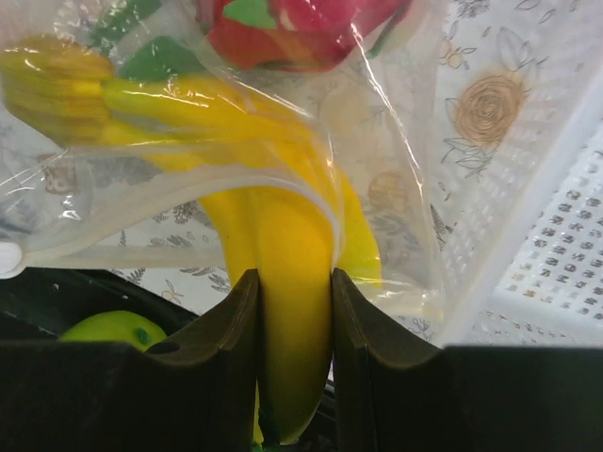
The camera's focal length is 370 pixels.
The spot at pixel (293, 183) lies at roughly 16 centimeters from the camera.
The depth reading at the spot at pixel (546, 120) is 23 centimeters.
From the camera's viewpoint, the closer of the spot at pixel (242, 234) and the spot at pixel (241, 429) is the spot at pixel (241, 429).
